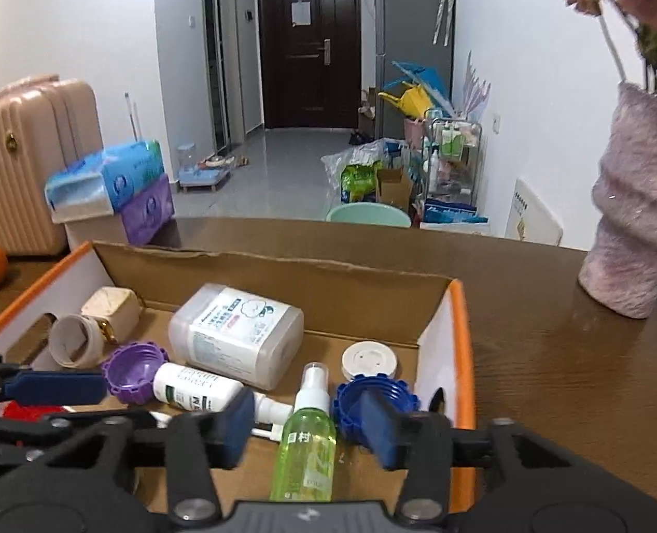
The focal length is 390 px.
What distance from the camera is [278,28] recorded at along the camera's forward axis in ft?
12.759

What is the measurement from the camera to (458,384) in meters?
0.184

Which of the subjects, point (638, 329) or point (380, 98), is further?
point (380, 98)

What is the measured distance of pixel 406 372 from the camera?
0.273 metres

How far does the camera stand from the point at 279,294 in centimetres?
29.5

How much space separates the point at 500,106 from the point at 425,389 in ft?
5.198

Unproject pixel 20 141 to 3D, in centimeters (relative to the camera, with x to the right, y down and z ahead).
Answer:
(-36.3, -16.3, 33.5)

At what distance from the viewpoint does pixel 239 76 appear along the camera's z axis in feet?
11.987

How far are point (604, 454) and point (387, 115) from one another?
2837mm

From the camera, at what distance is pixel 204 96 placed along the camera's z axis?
3017 millimetres

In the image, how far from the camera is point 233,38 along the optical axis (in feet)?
11.106

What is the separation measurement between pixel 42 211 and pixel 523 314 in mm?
563

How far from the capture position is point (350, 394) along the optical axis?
23.5cm

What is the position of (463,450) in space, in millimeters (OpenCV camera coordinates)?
(34, 44, 83)

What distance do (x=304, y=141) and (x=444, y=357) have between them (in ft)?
13.543

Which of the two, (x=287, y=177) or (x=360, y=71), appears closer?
(x=287, y=177)

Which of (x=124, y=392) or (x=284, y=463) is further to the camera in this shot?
(x=124, y=392)

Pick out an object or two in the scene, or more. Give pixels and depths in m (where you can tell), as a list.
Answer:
- blue cap [350, 400]: 0.232 m
- vase [647, 221]
- green spray bottle [306, 448]: 0.188 m
- large white jar [236, 335]: 0.248 m
- round white lid [368, 358]: 0.275 m
- purple cap [133, 369]: 0.257 m
